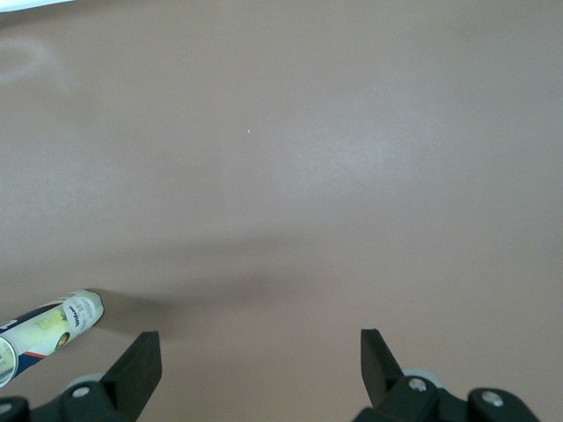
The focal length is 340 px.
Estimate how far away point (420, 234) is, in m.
0.603
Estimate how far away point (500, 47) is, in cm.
57.5
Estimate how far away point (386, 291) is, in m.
0.612
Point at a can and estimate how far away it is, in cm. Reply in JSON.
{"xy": [49, 327], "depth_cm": 50.6}
